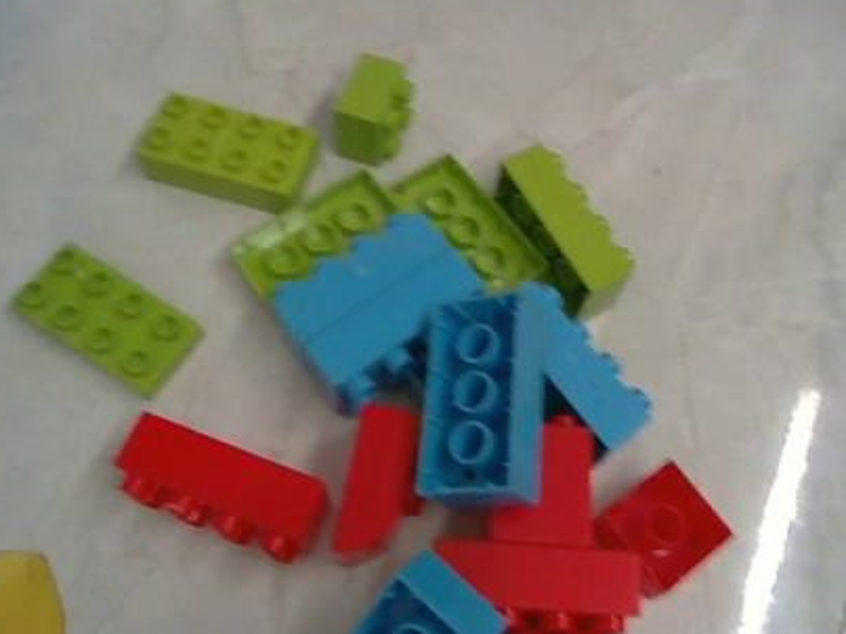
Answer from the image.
<question>Gripper stays still; the lime green lego at (91, 307) moves. Left or right in the image to align?
[a] right [b] left</question>
<answer>[a] right</answer>
<question>To avoid a collision with the red lego at (204, 479), should the gripper sidestep left or right?
[a] left [b] right</question>
<answer>[b] right</answer>
<question>If the lime green lego at (91, 307) were slid to the blue brick at (431, 628), which way would it move in the image, down or up?
[a] down [b] up</question>
<answer>[a] down</answer>
<question>In the wrist camera image, does the red lego at (204, 479) need to be moved right or left to be at the blue brick at (431, 628)?
[a] left [b] right</question>
<answer>[b] right</answer>
<question>Down or up in the picture: which way must the blue brick at (431, 628) go to end up at the red lego at (204, 479)?
[a] up [b] down</question>
<answer>[a] up</answer>
